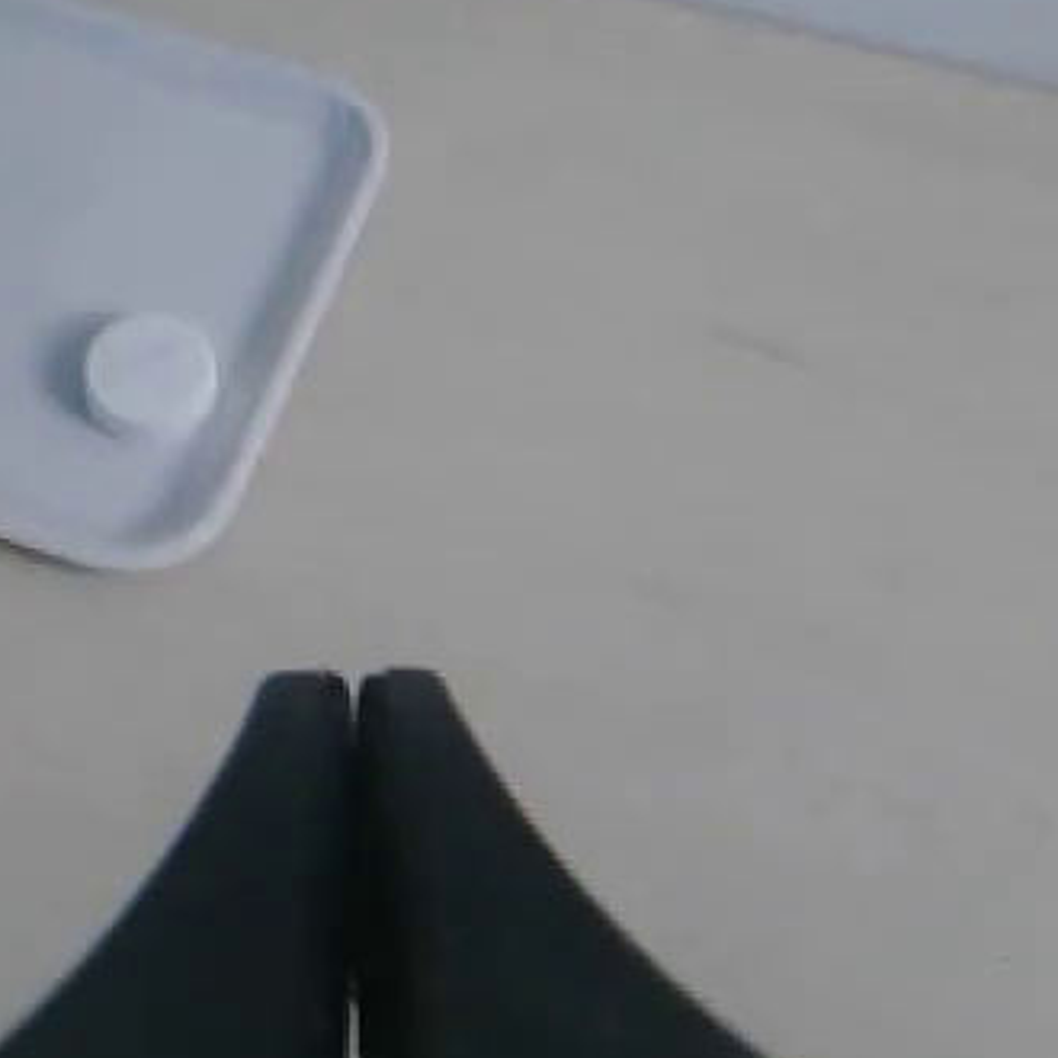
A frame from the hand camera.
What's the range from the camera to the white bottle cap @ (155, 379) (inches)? 19.1in
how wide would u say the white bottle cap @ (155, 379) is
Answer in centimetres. 4.0cm
